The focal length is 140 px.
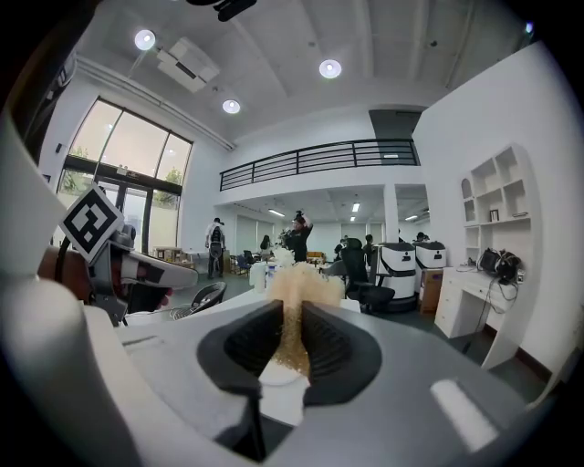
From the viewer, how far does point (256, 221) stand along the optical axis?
255.53 inches

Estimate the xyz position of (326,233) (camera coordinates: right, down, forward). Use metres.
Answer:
(1.641, -0.017, 6.564)

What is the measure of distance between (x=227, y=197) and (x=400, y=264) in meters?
5.011

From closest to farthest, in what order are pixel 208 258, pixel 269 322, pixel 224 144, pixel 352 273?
pixel 269 322 → pixel 352 273 → pixel 208 258 → pixel 224 144

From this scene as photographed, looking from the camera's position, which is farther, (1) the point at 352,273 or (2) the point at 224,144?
(2) the point at 224,144

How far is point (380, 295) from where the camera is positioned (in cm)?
147.2

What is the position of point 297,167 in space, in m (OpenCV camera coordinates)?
(0.155, -1.867, 3.658)

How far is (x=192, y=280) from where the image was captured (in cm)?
17.5

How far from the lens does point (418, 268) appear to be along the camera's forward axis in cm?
177.6

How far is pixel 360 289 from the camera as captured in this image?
4.804 feet

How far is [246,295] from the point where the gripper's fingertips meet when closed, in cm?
82.5

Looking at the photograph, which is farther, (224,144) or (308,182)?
(224,144)

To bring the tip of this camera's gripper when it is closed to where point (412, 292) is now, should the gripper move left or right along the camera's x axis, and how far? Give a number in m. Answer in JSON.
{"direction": "right", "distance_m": 1.936}

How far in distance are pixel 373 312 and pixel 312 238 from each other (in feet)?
16.736

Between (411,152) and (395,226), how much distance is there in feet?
6.941

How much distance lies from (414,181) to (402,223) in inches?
158.27

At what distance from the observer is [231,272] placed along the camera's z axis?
5.207m

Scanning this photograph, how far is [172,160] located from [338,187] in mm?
5187

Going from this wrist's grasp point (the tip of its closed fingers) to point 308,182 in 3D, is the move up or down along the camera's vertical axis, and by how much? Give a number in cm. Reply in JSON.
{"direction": "up", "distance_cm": 134.9}

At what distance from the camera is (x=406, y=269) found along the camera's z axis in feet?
5.613

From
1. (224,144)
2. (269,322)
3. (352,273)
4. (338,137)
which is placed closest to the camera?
(269,322)

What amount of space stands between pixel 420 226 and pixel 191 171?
9693mm

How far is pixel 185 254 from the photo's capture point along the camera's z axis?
3.299 m

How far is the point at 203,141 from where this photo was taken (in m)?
3.989

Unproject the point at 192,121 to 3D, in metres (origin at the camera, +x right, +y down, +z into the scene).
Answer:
(-3.263, -3.638, 3.123)

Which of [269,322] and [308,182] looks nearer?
[269,322]

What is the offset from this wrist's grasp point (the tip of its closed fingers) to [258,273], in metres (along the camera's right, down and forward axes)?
(-0.217, 0.211, 0.772)
